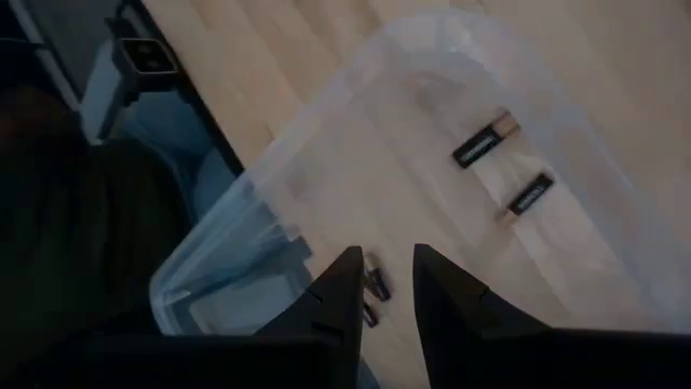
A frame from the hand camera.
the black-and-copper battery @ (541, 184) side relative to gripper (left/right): right
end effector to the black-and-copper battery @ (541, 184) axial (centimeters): 11
